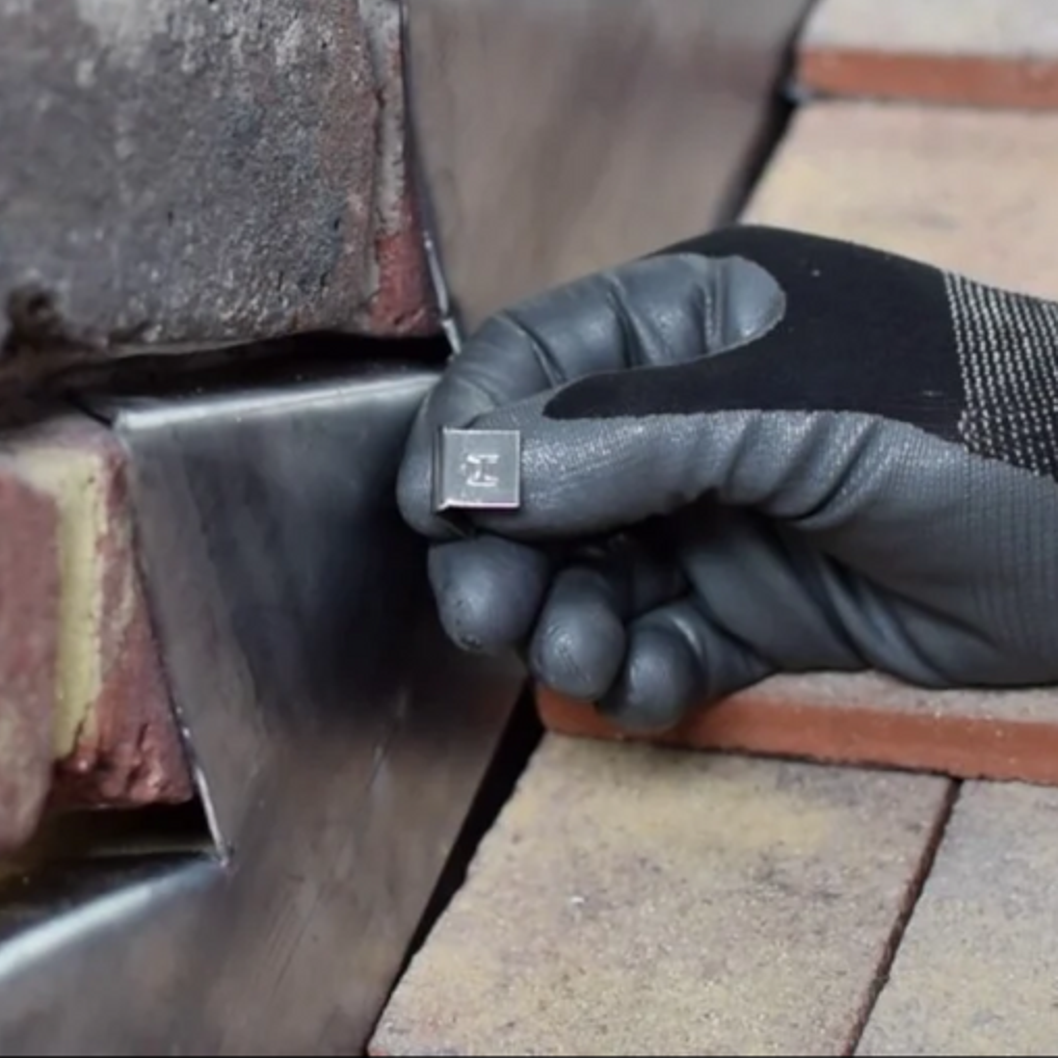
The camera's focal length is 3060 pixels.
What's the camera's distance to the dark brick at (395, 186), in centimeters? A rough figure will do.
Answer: 58 centimeters.
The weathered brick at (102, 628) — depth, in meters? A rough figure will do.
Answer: 0.49 meters.
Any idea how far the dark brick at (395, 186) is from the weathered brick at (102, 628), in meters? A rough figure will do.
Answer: 0.13 meters.
